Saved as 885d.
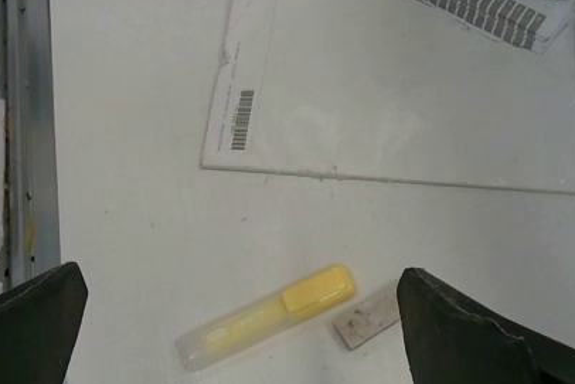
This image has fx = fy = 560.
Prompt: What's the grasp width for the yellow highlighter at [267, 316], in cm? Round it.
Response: 2 centimetres.

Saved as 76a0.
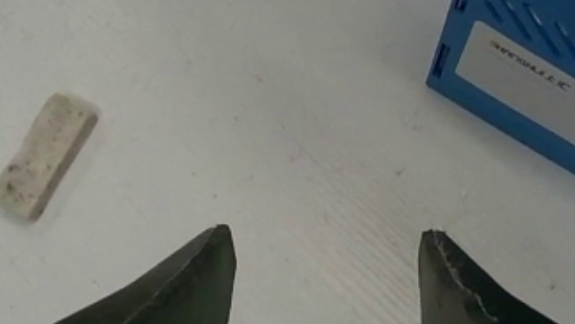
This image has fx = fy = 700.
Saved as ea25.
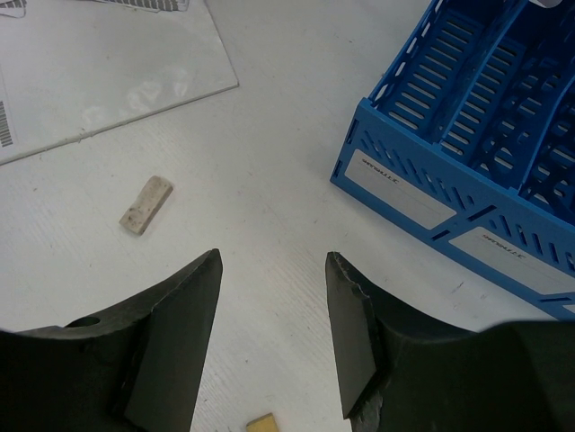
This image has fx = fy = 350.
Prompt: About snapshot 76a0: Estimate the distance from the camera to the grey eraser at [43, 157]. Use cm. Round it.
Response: 30 centimetres.

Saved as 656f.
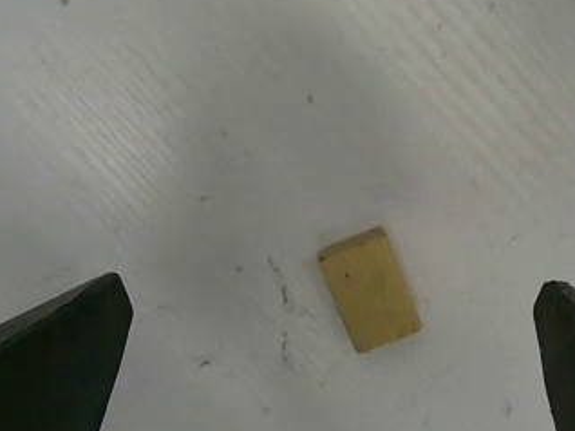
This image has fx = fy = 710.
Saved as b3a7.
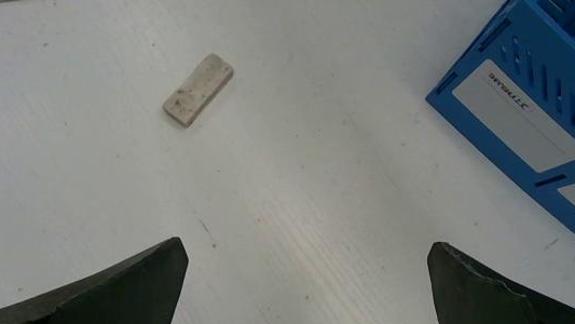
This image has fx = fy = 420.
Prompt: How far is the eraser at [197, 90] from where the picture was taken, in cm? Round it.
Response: 29 centimetres.

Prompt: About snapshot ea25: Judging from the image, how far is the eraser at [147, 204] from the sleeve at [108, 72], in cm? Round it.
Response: 16 centimetres.

